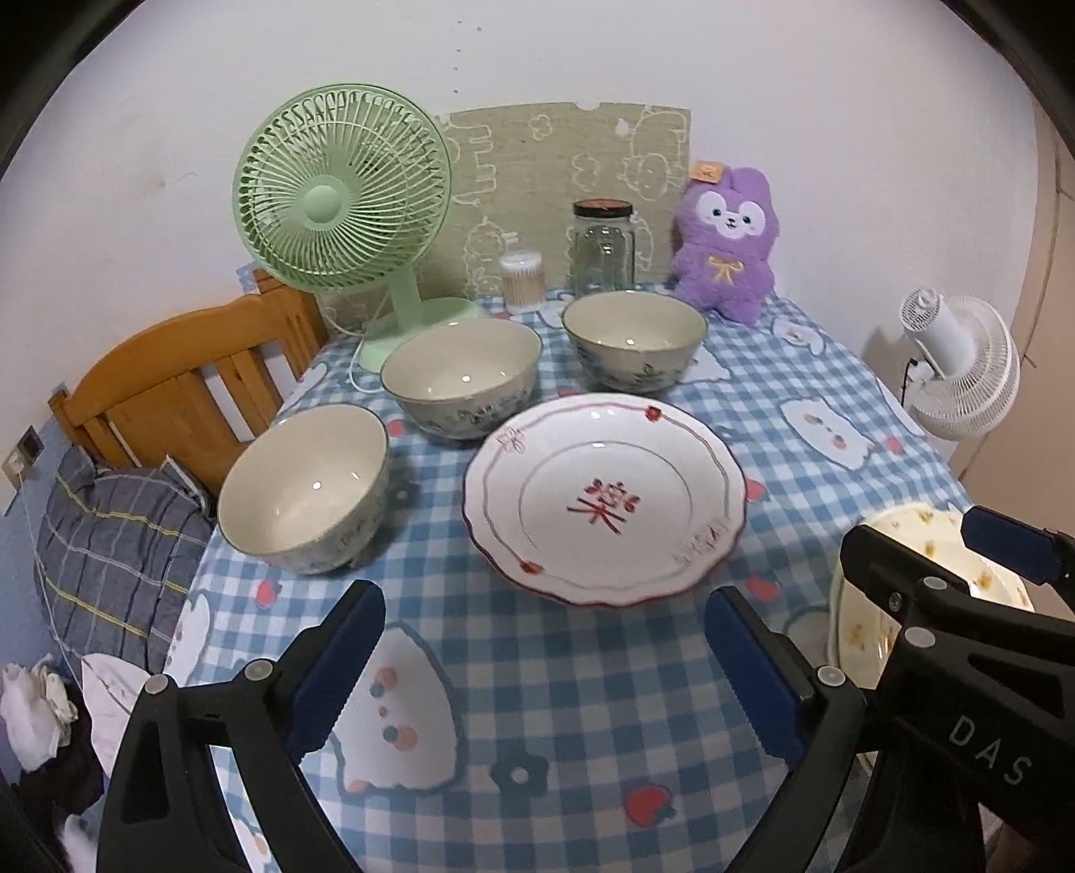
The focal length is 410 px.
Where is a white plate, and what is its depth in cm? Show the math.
Location: (595, 498)
Opposite edges: (463, 499), (744, 499)
Apparent size = 744 − 463 = 281 px
Real size ≈ 17.3 cm
Depth = focal length × real size / apparent size = 410 × 17.3 / 281 = 25.2 cm
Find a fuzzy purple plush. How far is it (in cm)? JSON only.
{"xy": [725, 219], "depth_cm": 40.7}
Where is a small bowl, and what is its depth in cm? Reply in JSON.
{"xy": [617, 350], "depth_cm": 29.5}
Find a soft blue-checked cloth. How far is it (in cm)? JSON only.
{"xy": [621, 728], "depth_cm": 17.5}
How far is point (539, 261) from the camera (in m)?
0.470
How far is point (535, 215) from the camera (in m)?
0.480
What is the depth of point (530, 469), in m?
0.295
